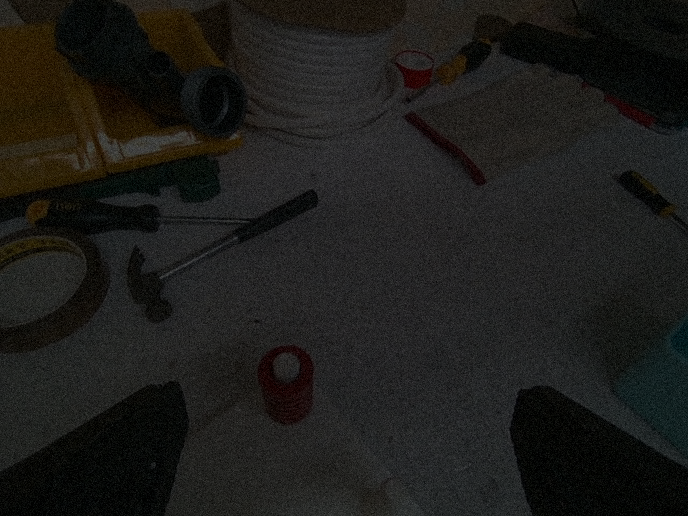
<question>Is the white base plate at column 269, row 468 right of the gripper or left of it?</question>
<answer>left</answer>
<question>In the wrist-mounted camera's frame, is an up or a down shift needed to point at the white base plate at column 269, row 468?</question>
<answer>down</answer>
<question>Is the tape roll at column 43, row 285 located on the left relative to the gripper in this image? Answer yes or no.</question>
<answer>yes</answer>
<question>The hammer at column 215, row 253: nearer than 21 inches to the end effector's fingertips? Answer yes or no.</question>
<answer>yes</answer>
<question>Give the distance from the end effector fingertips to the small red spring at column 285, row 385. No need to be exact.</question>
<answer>5 inches</answer>
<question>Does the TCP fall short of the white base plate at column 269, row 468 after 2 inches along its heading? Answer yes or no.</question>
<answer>yes</answer>
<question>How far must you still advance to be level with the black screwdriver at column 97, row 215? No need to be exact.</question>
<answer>9 inches</answer>
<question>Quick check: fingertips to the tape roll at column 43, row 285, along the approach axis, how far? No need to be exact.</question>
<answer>8 inches</answer>
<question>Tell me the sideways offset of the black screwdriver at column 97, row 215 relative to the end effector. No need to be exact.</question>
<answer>left 8 inches</answer>
